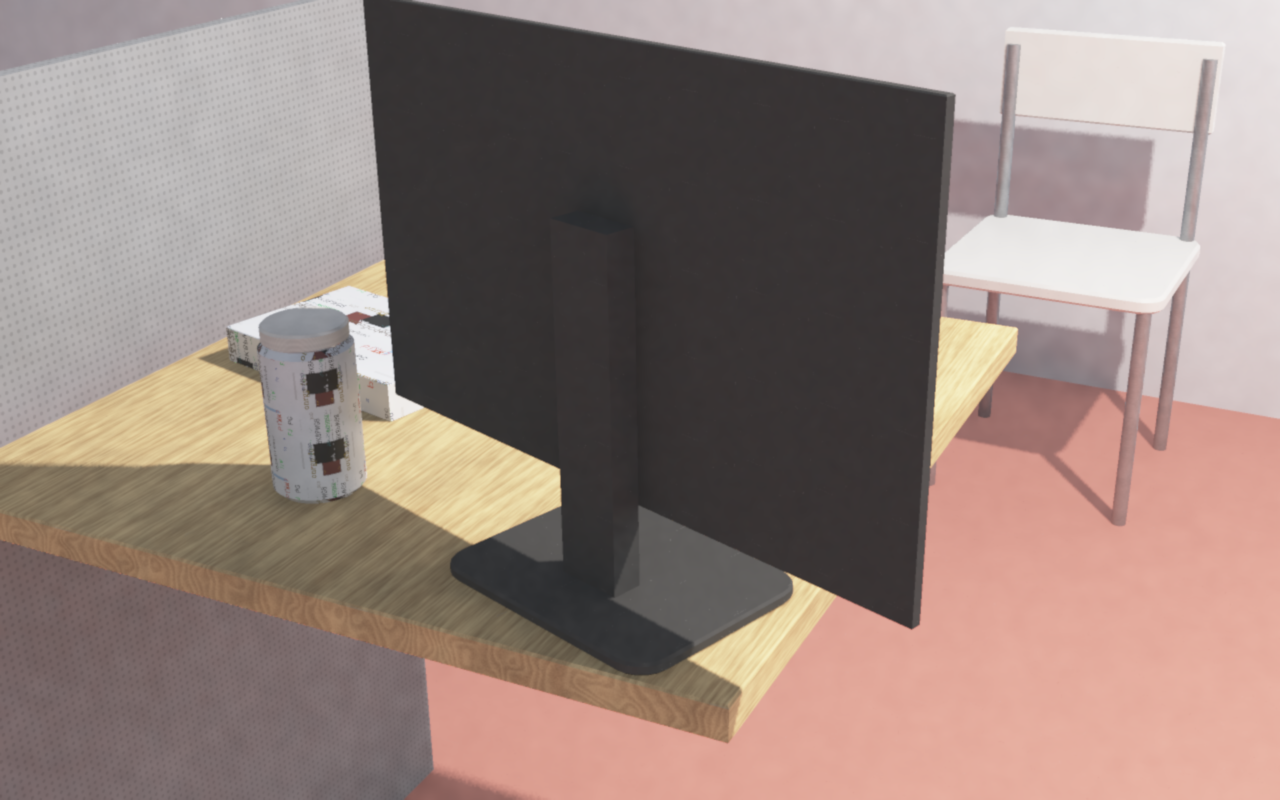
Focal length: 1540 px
Prompt: Based on this photo, what's the distance between the monitor at <667, 315> and the spot at <847, 615>?
Response: 1.74 m

Prompt: Could you work out the distance between the spot at <143, 530> and the jar at <311, 404>?
Response: 0.17 m

Prompt: Taking the monitor at <667, 315> as the reference, how far behind it is the jar at <311, 404> in depth?
Response: 0.21 m

Prompt: What is the depth value of the spot at <857, 591>?
Response: 0.96 m

